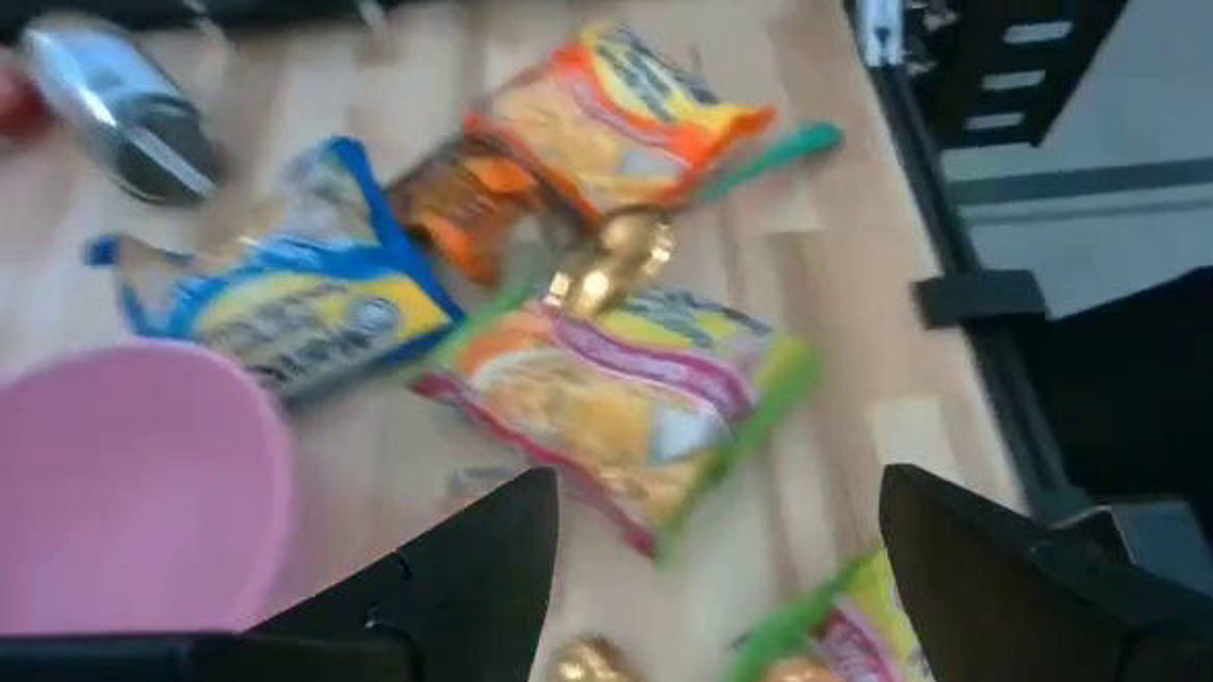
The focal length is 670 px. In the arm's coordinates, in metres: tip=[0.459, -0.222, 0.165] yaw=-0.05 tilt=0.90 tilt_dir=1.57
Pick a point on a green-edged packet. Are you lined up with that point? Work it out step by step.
Green-edged packet: pixel (621, 405)
Where the gripper would land if lowered vertically: (720, 664)
Error right in the image ≈ -0.035 m
Error up in the image ≈ 0.083 m
Image right, in the arm's axes = (cos(yaw), sin(yaw)) = (cos(-0.05), sin(-0.05)) = (0.999, -0.050)
Image up, in the arm's axes = (-sin(yaw), cos(yaw)) = (0.050, 0.999)
Move = error right × image right + error up × image up = -0.035 × (0.999, -0.050) + 0.083 × (0.050, 0.999) = (-0.031, 0.085) m
New position = tip + move = (0.459, -0.222) + (-0.031, 0.085) = (0.428, -0.137) m
Length of the move = √((-0.031)² + 0.085²) = 0.090 m
Lined up (within 0.02 m)? 0.090 ≥ 0.02, so no
